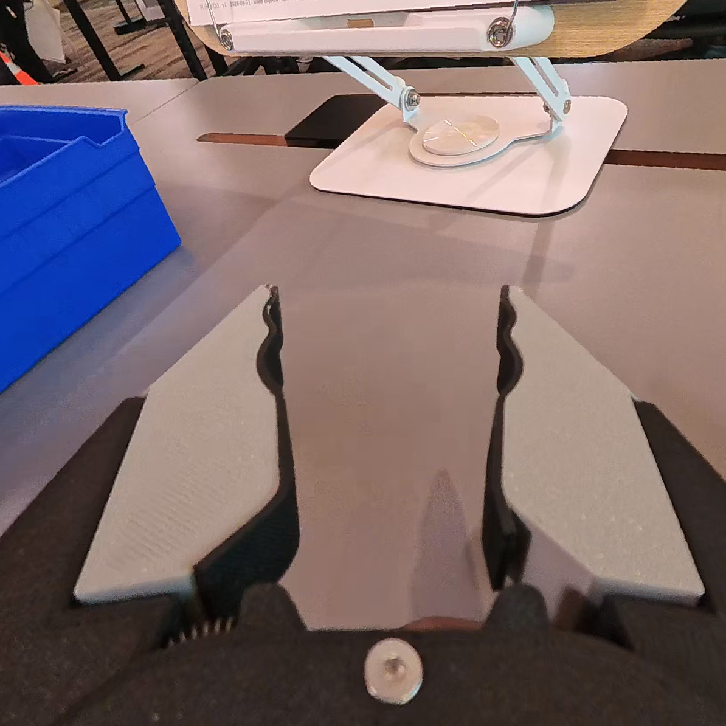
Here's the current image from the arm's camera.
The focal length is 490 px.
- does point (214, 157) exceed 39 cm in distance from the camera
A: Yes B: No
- A
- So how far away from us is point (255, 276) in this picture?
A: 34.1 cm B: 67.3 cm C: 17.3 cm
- A
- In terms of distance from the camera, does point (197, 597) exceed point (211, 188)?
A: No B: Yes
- A
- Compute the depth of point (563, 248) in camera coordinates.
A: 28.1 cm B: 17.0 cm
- A
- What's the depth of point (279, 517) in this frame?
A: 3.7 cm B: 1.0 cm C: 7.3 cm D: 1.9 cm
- C
